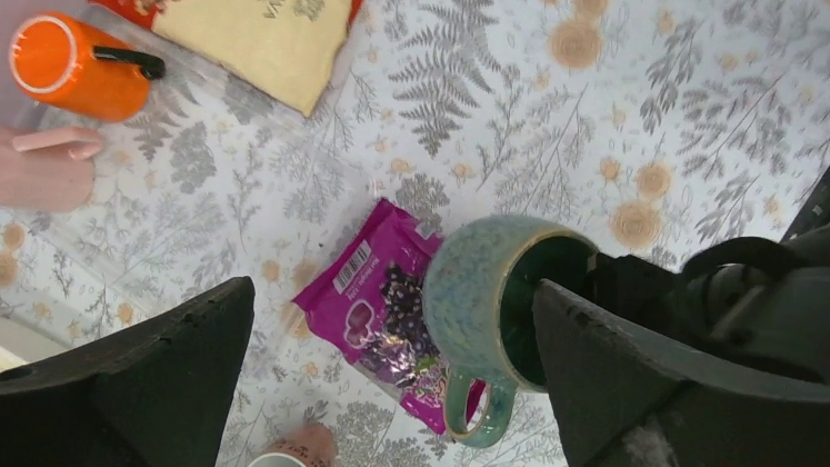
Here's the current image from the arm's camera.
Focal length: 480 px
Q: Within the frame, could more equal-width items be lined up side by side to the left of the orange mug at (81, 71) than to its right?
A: No
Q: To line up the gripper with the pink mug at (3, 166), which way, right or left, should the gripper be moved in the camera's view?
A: Left
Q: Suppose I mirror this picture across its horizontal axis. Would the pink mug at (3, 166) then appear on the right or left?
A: Left
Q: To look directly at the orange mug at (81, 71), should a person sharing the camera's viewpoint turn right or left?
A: Left
